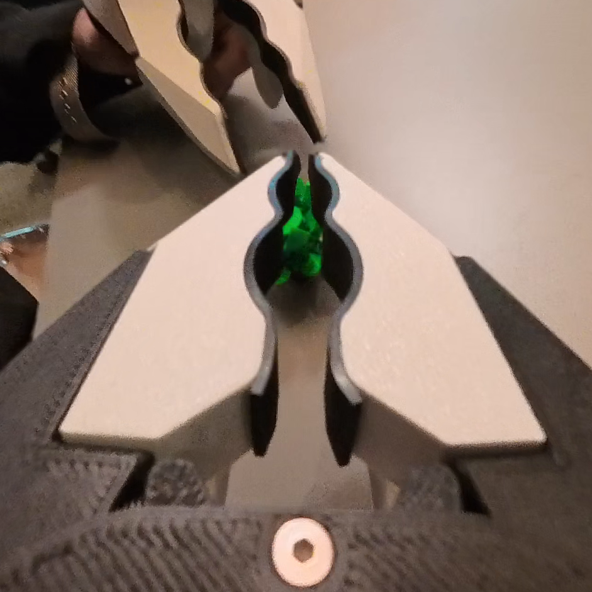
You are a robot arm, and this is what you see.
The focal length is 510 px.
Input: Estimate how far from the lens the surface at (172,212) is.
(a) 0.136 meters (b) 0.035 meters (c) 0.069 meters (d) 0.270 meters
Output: d
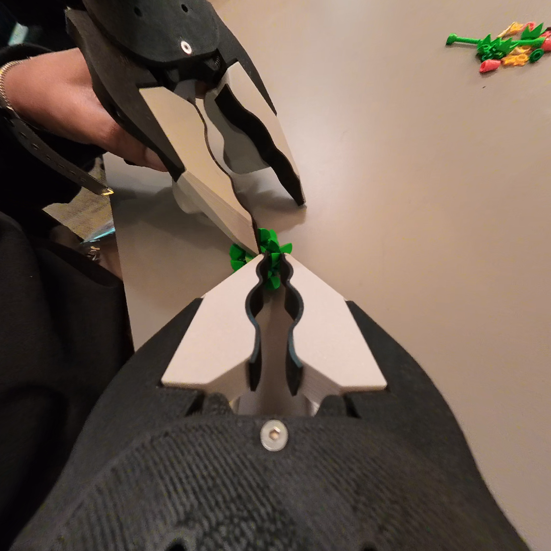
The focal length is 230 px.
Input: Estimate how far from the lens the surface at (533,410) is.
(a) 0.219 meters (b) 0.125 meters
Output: b
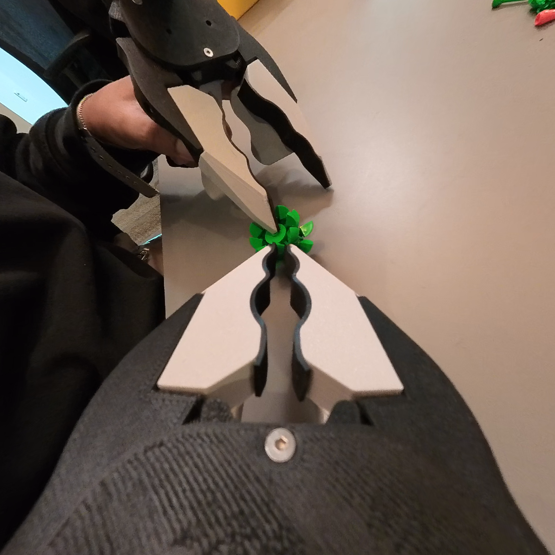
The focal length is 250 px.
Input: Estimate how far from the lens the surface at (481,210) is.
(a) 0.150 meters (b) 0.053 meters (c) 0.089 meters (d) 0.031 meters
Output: a
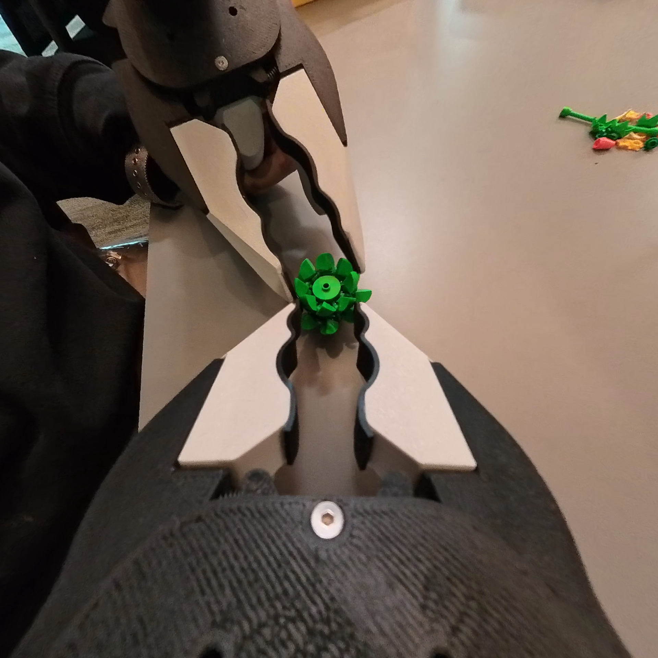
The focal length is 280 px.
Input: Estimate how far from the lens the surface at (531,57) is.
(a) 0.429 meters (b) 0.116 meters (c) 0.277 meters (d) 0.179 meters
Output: c
